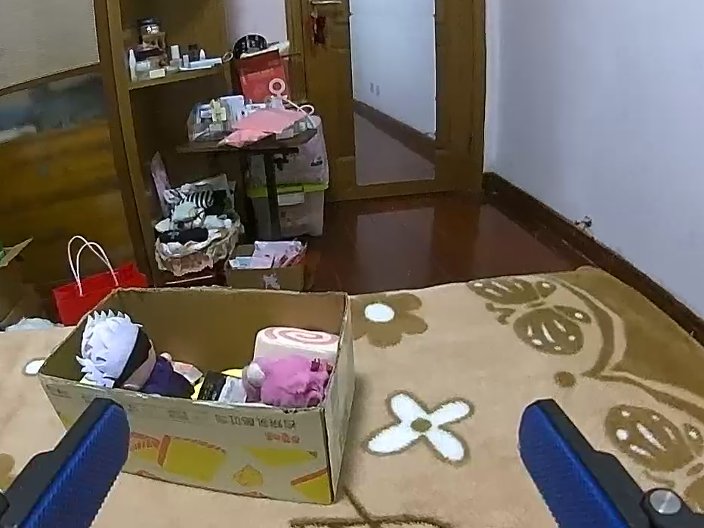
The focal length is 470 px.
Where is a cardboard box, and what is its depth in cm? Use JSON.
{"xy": [257, 451], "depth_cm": 30.8}
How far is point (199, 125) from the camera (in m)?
1.369
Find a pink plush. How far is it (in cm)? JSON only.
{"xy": [286, 382], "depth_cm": 29.5}
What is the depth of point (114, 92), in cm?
122.0
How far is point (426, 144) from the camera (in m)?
2.149
